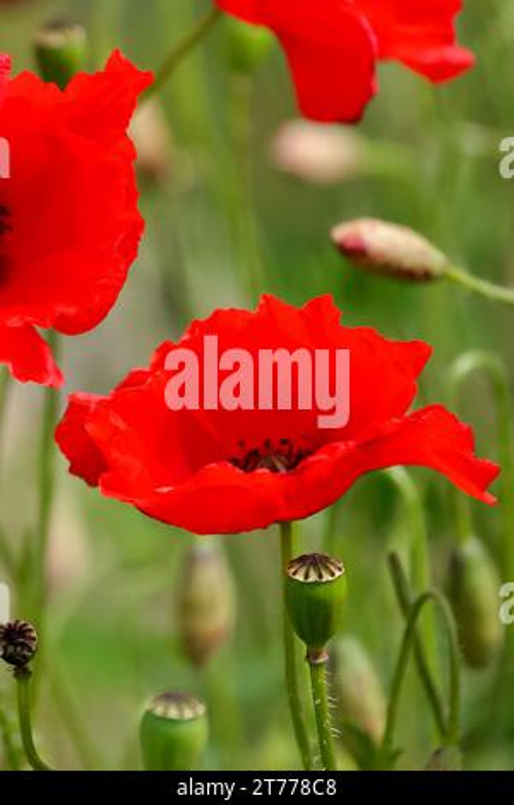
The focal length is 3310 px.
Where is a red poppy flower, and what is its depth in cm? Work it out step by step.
Position in the image: (262, 441)
Edges: (60, 447), (454, 417)
Apparent size = √((454 − 60)² + (447 − 417)²) = 395 px
Real size ≈ 6.0 cm
Distance = focal length × real size ÷ apparent size = 3310 × 6.0 ÷ 395 = 50.3 cm
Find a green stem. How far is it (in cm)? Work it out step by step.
Position in the image: (47, 494)
Edges: (40, 638), (53, 336)
Apparent size = √((53 − 40)² + (638 − 336)²) = 302 px
Real size ≈ 5.2 cm
Distance = focal length × real size ÷ apparent size = 3310 × 5.2 ÷ 302 = 57.0 cm
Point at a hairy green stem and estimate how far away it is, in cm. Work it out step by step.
Position in the image: (293, 658)
Edges: (283, 523), (304, 768)
Apparent size = √((304 − 283)² + (768 − 523)²) = 246 px
Real size ≈ 3.7 cm
Distance = focal length × real size ÷ apparent size = 3310 × 3.7 ÷ 246 = 49.8 cm
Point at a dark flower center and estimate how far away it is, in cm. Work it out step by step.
Position in the image: (271, 456)
Edges: (230, 461), (312, 451)
Apparent size = √((312 − 230)² + (461 − 451)²) = 83 px
Real size ≈ 1.3 cm
Distance = focal length × real size ÷ apparent size = 3310 × 1.3 ÷ 83 = 51.8 cm
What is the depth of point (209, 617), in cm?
62.8
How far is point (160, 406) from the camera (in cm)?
51.1
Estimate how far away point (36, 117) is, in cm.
52.0
